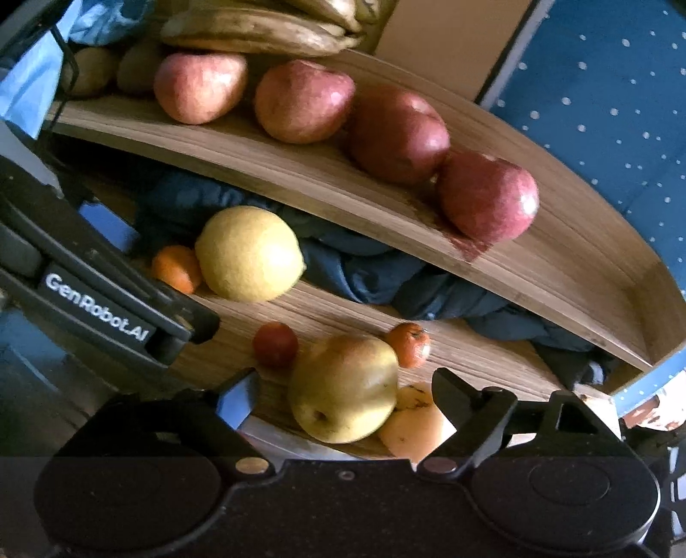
Prompt: If crop_x is updated from the tiny tangerine seen at (410,344)'s center x to the big yellow citrus seen at (249,253)'s center x, does the crop move toward the right or left?
Response: left

Prompt: Would moving the tiny tangerine seen at (410,344) a bit to the left, as the camera sees it, bring it sideways closer to the cherry tomato seen at (275,344)?
Response: yes

Prompt: Moving straight at a fixed speed, which of the yellow-green pear seen at (343,399) or the tiny tangerine seen at (410,344) would take the camera fewer seconds to touch?
Response: the yellow-green pear

Prompt: Which way, right or left, would the pale orange fruit seen at (414,425) travel in the picture if someone kicked it straight away from the cherry tomato seen at (275,344)?
Response: right

Prompt: If a photographer sorted just the tiny tangerine seen at (410,344) and the yellow-green pear seen at (343,399) into near and far layers, would the tiny tangerine seen at (410,344) go in the foreground or the background?
Response: the background

